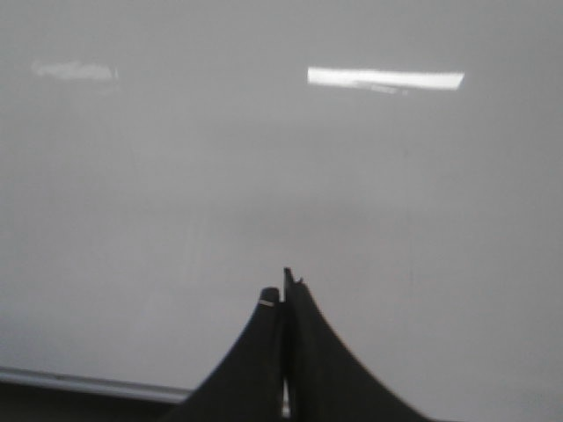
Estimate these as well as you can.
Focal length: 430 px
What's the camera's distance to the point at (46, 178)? approximately 16.4 inches
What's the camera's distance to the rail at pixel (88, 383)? approximately 18.4 inches
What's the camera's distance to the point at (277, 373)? approximately 3.0 inches
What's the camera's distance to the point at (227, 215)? approximately 15.7 inches
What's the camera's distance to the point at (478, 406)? approximately 16.2 inches
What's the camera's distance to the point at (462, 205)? approximately 14.5 inches
